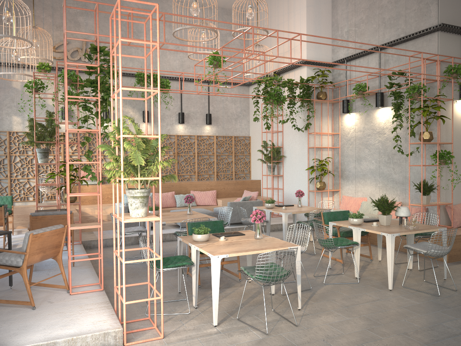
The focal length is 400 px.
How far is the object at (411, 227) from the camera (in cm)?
619.8
